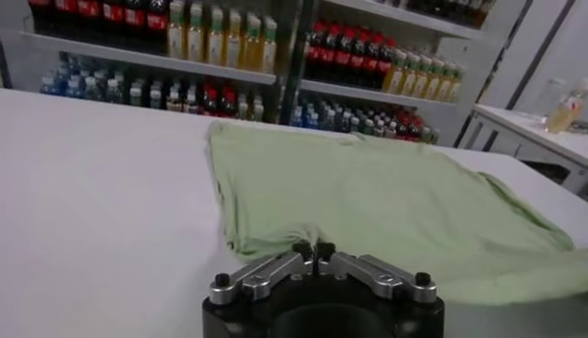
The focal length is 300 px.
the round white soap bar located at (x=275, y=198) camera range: No round white soap bar visible
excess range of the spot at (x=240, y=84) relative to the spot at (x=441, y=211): 97 cm
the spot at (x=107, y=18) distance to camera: 106 cm
